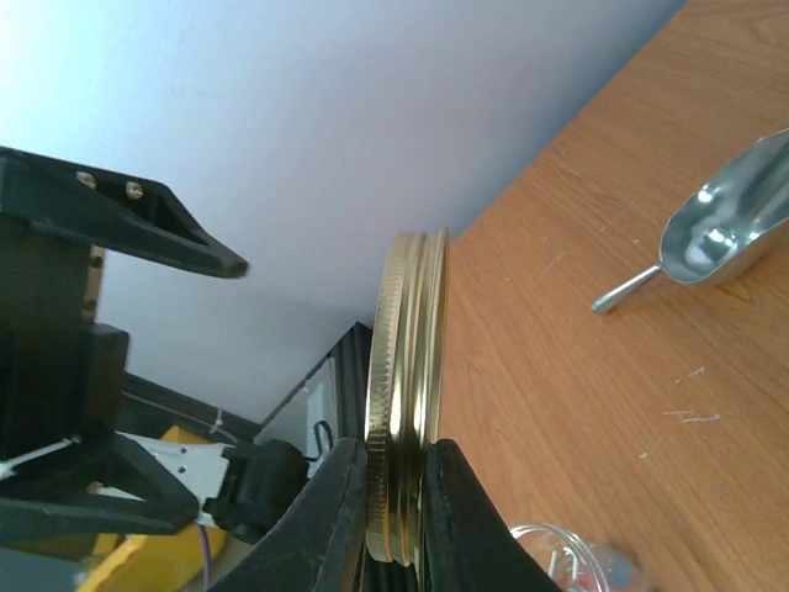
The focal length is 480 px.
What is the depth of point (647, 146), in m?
0.44
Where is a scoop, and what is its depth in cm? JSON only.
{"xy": [721, 221], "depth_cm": 31.2}
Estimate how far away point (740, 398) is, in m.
0.28
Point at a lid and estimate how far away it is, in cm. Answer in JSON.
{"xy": [407, 370], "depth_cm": 8.9}
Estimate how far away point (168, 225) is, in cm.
19.2
